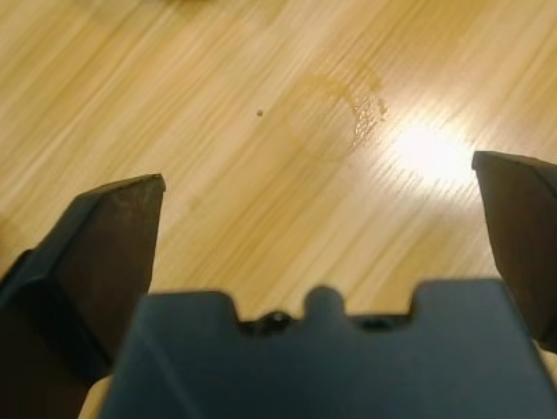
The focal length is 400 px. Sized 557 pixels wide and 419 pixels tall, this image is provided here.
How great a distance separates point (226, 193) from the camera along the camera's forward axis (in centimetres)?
26.4

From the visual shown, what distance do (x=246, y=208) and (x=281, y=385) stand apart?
0.720 feet

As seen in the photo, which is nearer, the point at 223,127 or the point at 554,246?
the point at 554,246

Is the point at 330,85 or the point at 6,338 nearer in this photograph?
the point at 6,338

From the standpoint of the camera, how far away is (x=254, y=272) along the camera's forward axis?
261mm

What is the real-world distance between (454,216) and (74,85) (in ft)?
0.86

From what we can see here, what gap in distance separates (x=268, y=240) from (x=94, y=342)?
0.18 m

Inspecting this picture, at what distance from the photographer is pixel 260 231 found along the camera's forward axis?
0.26 metres

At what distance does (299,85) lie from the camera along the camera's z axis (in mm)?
268

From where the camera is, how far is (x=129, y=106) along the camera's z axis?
0.27 m

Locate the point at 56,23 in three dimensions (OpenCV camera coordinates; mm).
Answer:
(-144, -121, 274)

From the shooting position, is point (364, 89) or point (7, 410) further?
point (364, 89)

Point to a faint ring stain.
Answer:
(332,112)

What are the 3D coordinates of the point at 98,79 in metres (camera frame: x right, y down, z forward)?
(-0.116, -0.084, 0.271)

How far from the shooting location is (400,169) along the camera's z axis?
263 mm

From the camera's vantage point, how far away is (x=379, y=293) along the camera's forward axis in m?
0.26

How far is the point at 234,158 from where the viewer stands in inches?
10.46

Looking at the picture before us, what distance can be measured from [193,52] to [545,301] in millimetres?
253
